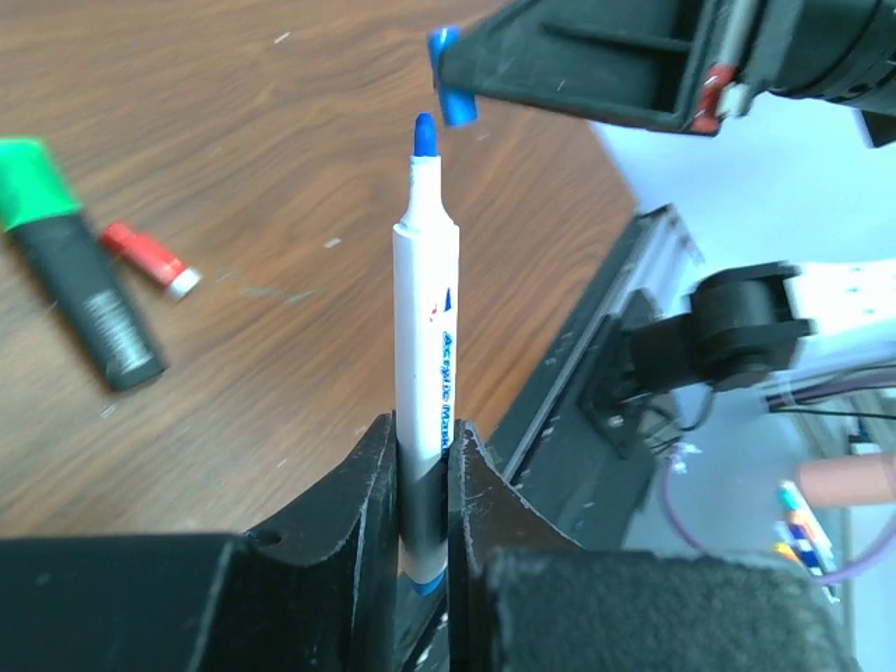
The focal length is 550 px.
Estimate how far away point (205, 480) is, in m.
0.237
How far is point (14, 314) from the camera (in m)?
0.207
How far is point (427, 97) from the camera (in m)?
0.430
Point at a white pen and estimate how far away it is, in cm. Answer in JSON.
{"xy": [424, 237], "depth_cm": 9.7}
